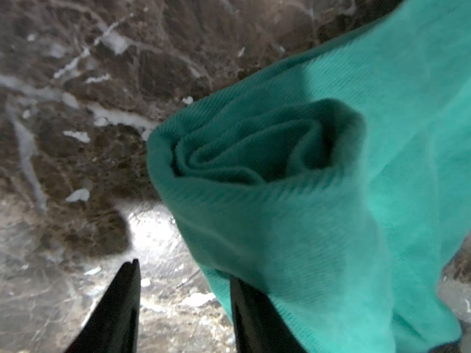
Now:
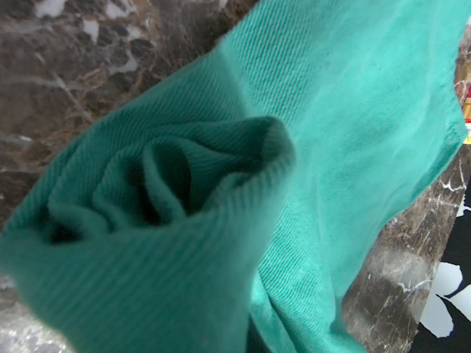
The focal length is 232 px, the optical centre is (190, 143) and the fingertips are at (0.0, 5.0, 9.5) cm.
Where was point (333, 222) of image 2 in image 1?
[442, 202]
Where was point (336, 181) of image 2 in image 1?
[451, 164]
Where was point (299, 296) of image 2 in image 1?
[412, 258]
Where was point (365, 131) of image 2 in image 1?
out of view
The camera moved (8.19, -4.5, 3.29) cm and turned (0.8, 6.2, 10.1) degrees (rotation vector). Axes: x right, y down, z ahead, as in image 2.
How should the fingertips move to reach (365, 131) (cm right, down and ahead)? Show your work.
Match in image 1: out of view, so can't triangulate
Depth ~ 15.6 cm
Right of the camera = (x - centre x) * depth / focal length = (365 - 190) * 15.6 / 232 = 11.8 cm
Down from the camera = (y - centre y) * depth / focal length = (131 - 143) * 15.6 / 232 = -0.8 cm
From the fingertips = (right, down, depth) - fingertips = (11.8, -0.8, 15.6) - (0.0, 5.0, 9.5) = (11.8, -5.8, 6.1) cm
Would the fingertips close on that exact spot? no
